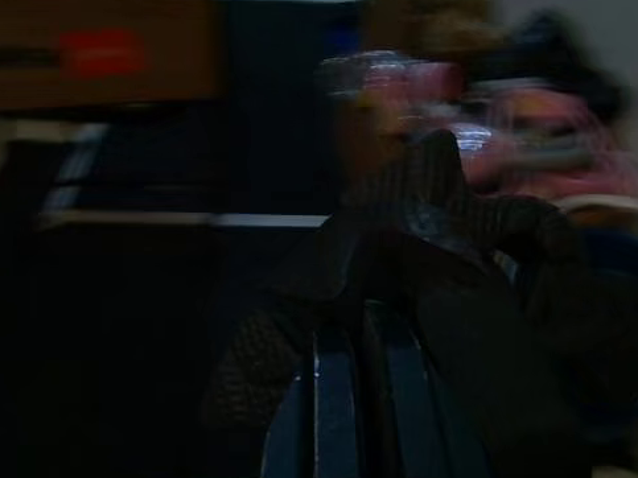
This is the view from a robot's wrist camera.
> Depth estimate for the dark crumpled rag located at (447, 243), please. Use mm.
118
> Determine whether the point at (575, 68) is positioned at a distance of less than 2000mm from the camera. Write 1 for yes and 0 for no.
1
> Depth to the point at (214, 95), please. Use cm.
87.4
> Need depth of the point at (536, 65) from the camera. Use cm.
100.7
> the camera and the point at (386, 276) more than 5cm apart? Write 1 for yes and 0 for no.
1
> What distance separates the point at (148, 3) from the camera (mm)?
750
